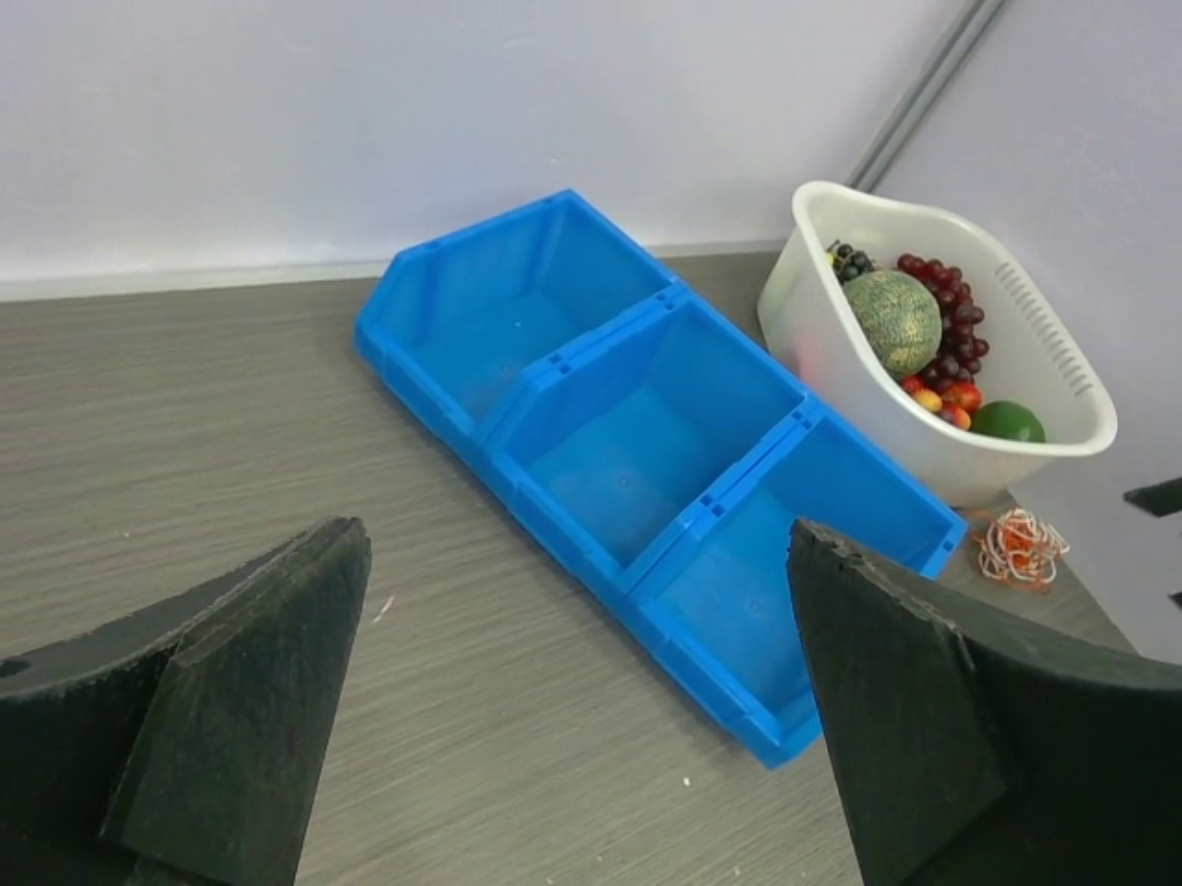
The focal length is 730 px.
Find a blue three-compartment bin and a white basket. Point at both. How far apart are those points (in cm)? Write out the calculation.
Blue three-compartment bin: pixel (630, 425), depth ≈ 66.8 cm
White basket: pixel (1037, 368), depth ≈ 74.6 cm
Gap in the image plane ≈ 43.0 cm
Depth gap = 74.6 - 66.8 = 7.8 cm
Total distance = √(gap in the image plane² + depth gap²) = √(43.0² + 7.8²) = 43.7 cm
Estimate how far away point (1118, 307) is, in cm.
72.1
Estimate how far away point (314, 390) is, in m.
0.59
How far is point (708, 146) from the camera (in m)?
0.79
